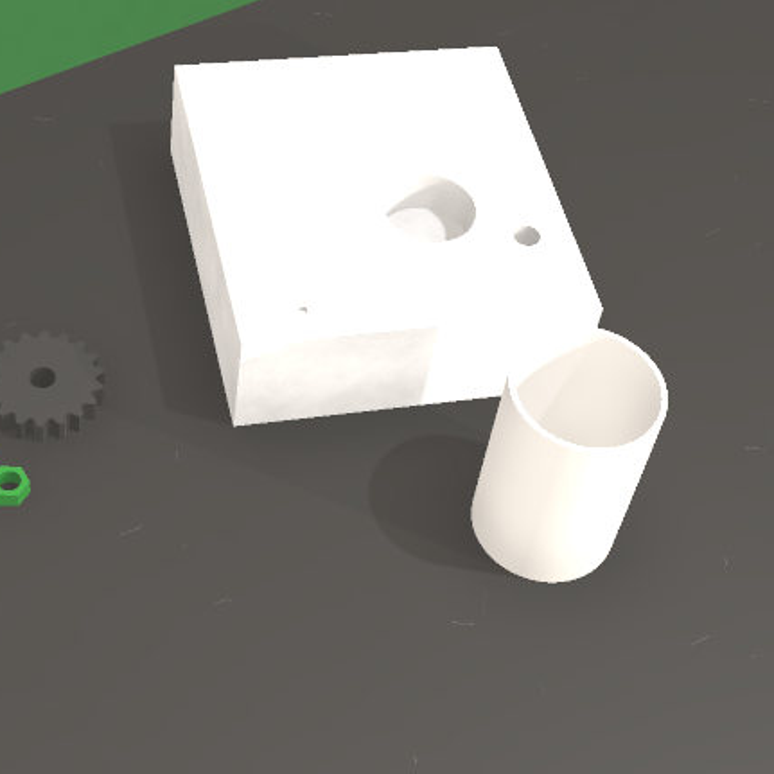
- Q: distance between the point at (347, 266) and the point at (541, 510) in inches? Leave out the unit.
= 6
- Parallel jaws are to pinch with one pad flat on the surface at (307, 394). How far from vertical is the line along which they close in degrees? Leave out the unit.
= 90
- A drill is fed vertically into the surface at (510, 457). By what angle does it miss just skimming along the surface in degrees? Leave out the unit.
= 0
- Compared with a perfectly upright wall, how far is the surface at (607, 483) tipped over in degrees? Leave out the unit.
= 0
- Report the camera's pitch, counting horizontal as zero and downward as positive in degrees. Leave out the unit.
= 51
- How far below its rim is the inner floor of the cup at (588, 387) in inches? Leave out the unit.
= 4
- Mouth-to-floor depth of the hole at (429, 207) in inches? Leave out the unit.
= 1
